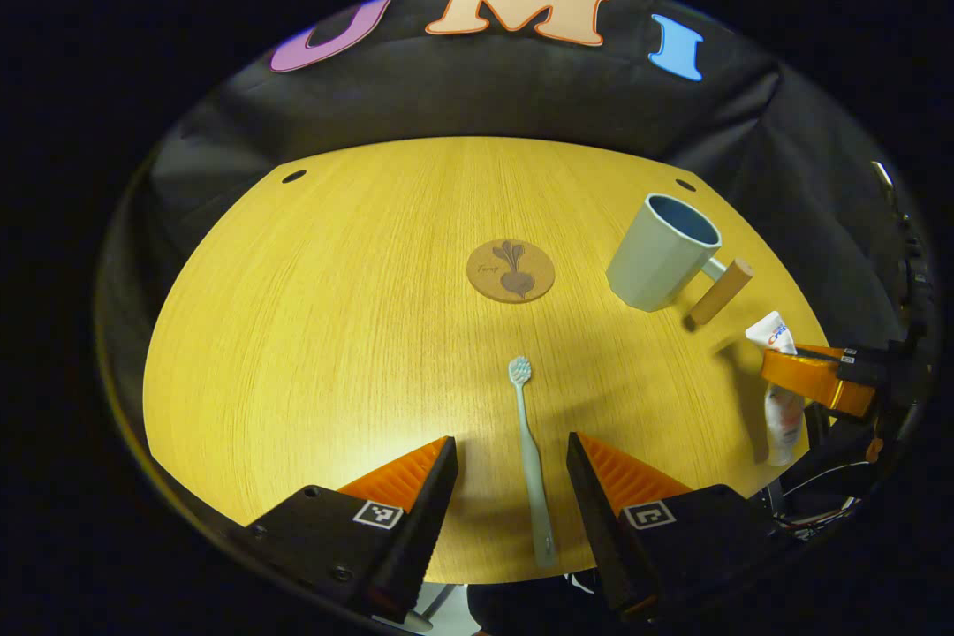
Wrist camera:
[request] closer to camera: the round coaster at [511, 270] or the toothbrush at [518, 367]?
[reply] toothbrush
